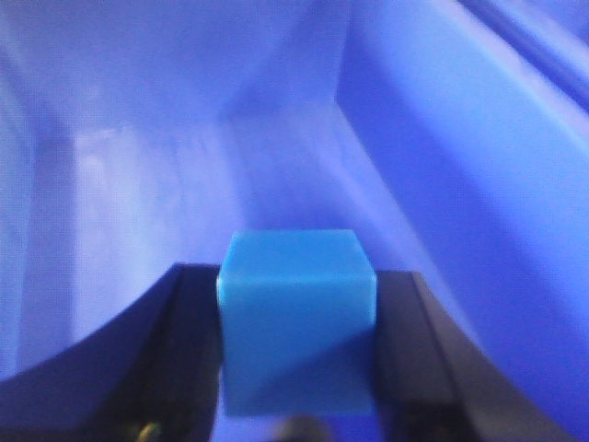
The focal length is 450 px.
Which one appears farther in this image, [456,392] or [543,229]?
[543,229]

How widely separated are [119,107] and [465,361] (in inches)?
14.86

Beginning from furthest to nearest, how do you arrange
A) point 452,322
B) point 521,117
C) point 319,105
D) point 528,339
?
1. point 319,105
2. point 528,339
3. point 521,117
4. point 452,322

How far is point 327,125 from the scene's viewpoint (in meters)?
0.444

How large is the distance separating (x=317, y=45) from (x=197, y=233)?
7.89 inches

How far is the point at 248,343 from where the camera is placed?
0.313 ft

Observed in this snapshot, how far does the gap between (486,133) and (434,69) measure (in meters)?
0.060

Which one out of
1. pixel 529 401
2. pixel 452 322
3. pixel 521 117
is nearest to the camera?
pixel 529 401

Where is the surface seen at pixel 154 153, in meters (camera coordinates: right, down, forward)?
(-0.114, -0.042, 0.404)

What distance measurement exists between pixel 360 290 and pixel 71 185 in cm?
34.4

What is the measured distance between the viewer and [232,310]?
0.303ft

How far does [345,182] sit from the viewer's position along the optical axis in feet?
1.306

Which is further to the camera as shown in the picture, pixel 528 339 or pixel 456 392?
pixel 528 339

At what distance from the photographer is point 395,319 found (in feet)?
0.288

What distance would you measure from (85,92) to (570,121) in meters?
0.342

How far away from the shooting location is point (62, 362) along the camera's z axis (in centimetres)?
7.1

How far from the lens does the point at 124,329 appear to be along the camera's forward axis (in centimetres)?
8.0

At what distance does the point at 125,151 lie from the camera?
403mm

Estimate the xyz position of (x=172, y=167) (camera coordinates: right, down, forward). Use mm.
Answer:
(-96, -29, 396)

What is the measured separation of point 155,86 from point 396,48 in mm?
200

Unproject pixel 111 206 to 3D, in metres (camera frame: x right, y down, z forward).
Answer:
(-0.137, 0.005, 0.365)

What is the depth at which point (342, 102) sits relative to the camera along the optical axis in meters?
0.447
